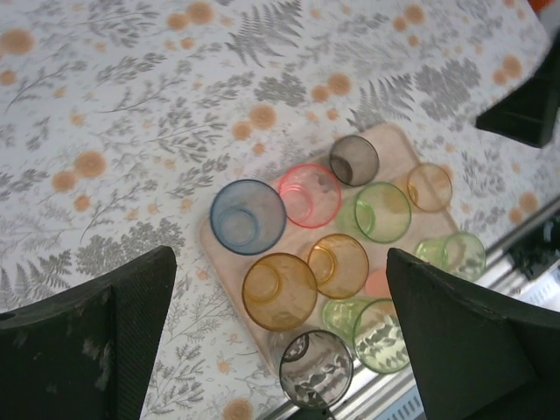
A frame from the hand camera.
<question>how far is pixel (362, 262) from the pale pink tray at (395, 144) in real life</question>
<answer>23.7 centimeters</answer>
<question>What depth does the camera see pixel (362, 262) at?</question>
<answer>44.7 centimeters</answer>
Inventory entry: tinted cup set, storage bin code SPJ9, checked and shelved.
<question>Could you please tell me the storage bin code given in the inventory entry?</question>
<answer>The storage bin code is SPJ9.</answer>
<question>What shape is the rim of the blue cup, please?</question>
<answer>The rim of the blue cup is round.</answer>
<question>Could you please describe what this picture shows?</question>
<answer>Seen from above, several tinted translucent cups in colours such as blue, red, green, amber and grey stand in and around a pale tray on a surface patterned with leaves and orange dots, with dark gripper fingers at the lower edge.</answer>
<question>From the camera's point of view, is pixel (122, 32) more than 100 centimeters away? Return a boolean.</question>
<answer>False</answer>
